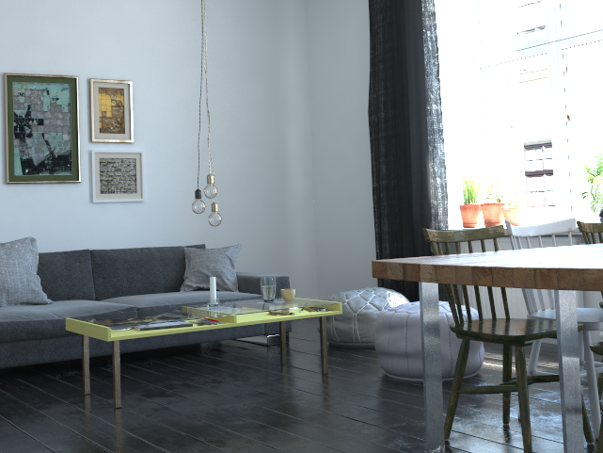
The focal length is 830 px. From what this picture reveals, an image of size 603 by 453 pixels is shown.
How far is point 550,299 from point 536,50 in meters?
2.83

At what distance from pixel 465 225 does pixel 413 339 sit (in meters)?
1.99

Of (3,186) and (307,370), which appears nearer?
(307,370)

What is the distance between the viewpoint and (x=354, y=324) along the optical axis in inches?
220

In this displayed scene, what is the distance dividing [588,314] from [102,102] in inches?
165

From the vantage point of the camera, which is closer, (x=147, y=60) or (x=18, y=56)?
(x=18, y=56)

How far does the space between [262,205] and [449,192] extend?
67.0 inches

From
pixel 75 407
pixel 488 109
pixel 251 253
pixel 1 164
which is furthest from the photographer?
pixel 251 253

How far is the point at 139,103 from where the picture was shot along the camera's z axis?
657 cm

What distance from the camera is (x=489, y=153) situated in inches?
253

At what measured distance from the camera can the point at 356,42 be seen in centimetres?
693

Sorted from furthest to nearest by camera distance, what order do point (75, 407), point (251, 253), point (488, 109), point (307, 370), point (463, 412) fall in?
point (251, 253) → point (488, 109) → point (307, 370) → point (75, 407) → point (463, 412)

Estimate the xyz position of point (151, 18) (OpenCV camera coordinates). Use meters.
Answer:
(-1.22, -1.69, 6.63)

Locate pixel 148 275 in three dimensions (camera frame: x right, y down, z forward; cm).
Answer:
(-113, 36, 612)

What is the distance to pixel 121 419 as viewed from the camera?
3814 mm

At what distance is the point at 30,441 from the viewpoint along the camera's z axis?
348 centimetres

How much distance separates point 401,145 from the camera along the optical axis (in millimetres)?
6304

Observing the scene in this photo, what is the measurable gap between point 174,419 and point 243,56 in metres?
4.09

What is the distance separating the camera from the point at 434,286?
3.04m

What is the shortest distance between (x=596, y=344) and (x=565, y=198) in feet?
10.8

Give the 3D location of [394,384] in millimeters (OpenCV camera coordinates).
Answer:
(487, 826, 4420)

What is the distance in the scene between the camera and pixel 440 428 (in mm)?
3056

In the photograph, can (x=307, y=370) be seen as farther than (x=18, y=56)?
No
